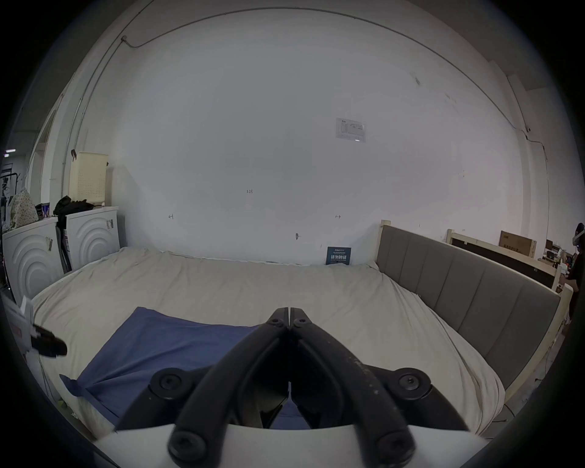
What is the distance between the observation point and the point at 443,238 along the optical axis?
121.5 centimetres

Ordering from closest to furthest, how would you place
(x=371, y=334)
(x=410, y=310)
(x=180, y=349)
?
1. (x=180, y=349)
2. (x=371, y=334)
3. (x=410, y=310)

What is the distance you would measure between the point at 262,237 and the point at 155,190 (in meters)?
0.974

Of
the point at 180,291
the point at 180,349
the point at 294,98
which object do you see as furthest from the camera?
the point at 294,98

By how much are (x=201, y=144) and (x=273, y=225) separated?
79.7cm

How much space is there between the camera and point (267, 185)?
1.107 meters

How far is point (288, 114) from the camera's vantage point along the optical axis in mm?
1011

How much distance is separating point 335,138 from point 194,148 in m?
1.008

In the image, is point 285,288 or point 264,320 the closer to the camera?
point 264,320

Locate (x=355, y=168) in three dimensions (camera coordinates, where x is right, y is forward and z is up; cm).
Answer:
(43.9, 110.1, 46.0)

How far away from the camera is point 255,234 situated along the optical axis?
3.823 feet

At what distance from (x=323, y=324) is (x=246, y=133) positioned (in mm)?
1192

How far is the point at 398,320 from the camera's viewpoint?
51.9 cm

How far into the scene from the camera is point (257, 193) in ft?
3.657

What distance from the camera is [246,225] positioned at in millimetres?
1152

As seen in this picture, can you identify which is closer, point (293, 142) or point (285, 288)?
point (285, 288)

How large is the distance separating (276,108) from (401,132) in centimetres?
98.2

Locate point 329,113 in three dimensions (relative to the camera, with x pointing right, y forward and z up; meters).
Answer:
(0.261, 1.016, 0.858)

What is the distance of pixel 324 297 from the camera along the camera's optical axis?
0.717 m

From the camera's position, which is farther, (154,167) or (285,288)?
(154,167)

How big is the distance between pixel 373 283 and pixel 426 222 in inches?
34.07

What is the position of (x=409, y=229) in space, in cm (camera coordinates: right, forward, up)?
(94.1, 119.4, 3.8)

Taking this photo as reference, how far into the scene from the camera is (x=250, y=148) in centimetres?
105.3
